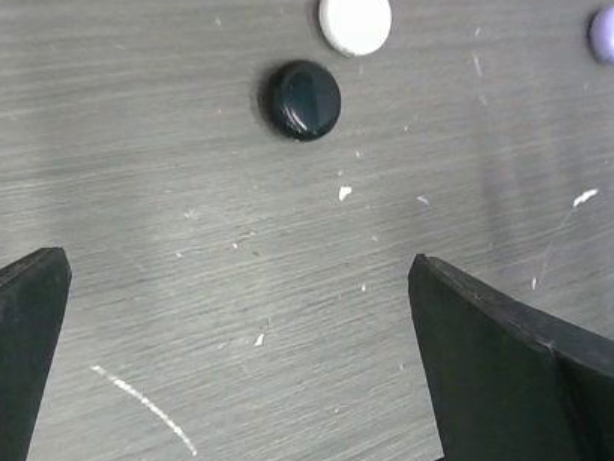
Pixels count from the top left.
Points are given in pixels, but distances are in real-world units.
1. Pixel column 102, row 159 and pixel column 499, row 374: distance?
24.9 cm
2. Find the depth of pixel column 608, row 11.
49.7 cm
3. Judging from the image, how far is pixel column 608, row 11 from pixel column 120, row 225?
43.3 cm
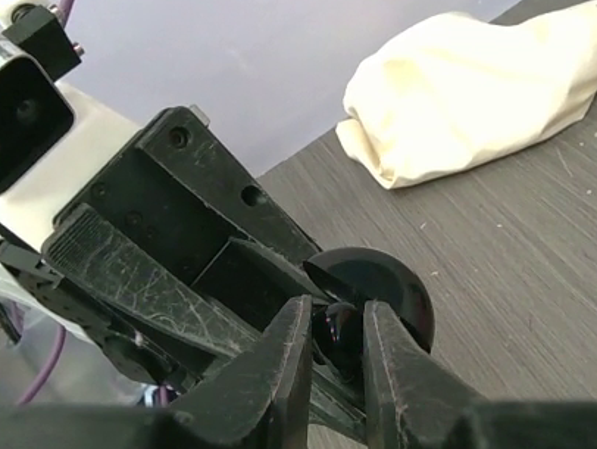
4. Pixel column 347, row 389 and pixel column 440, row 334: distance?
27.2 cm
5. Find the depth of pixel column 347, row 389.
16.8 cm
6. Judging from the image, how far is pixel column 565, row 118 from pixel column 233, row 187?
38.2 cm
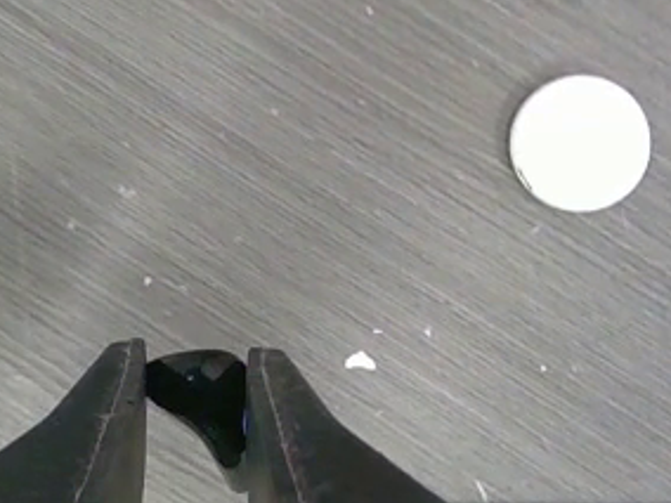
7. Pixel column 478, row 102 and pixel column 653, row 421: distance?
13.4 cm
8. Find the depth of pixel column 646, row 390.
36.0 cm
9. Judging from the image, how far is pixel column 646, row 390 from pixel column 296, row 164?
15.4 cm
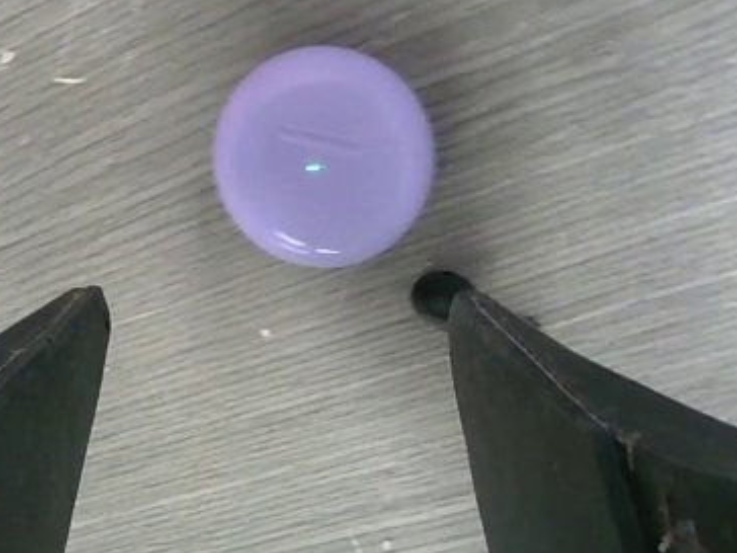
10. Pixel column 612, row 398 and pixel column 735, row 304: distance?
10.7 cm
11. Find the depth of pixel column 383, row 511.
21.7 cm
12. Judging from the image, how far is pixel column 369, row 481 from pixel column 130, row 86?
11.9 cm
